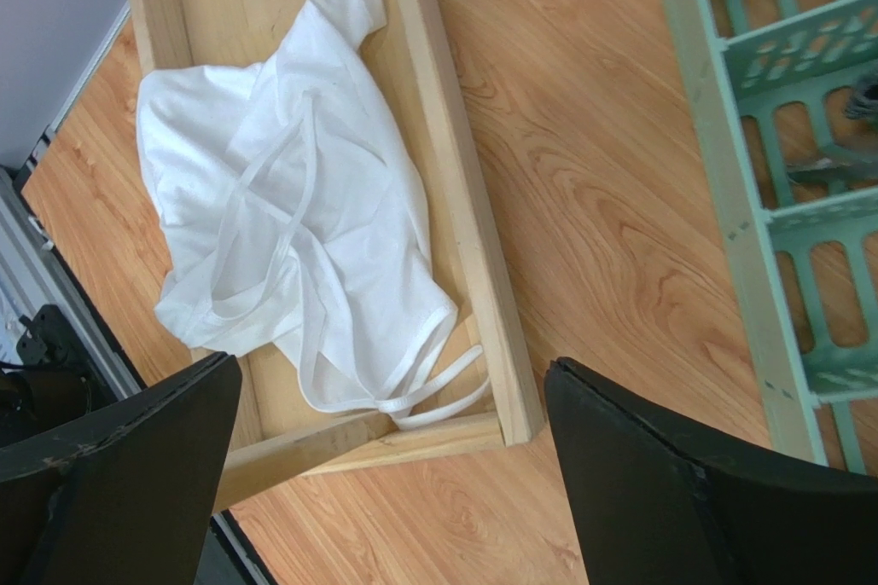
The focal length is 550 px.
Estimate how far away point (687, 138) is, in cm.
32.8
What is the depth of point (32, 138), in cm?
63.7
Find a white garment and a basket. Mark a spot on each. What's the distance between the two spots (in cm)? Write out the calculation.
White garment: at (282, 179), depth ≈ 42.2 cm
Basket: at (809, 237), depth ≈ 29.9 cm
Offset across the image ≈ 31.9 cm
Depth offset = 42.2 - 29.9 = 12.3 cm
Distance = √(offset across the image² + depth offset²) = √(31.9² + 12.3²) = 34.2 cm
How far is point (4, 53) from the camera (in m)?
0.555
